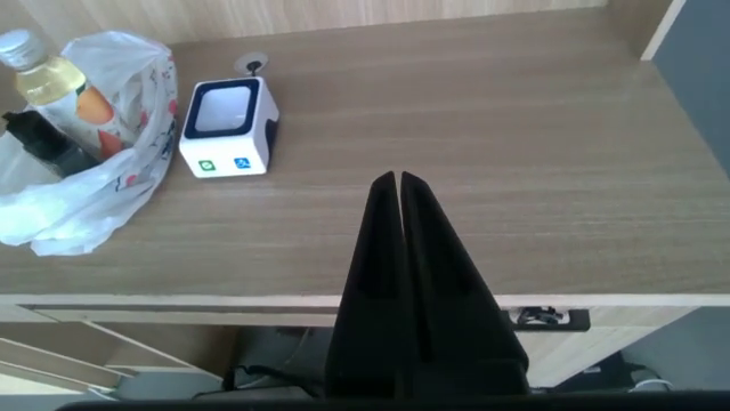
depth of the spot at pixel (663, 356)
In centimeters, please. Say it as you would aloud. ninety-six centimetres
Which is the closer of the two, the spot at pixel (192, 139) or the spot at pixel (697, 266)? the spot at pixel (697, 266)
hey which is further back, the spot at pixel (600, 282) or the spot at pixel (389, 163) the spot at pixel (389, 163)
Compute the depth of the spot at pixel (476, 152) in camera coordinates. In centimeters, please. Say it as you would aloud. forty-four centimetres
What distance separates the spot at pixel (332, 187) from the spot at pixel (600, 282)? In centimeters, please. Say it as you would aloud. twenty-nine centimetres
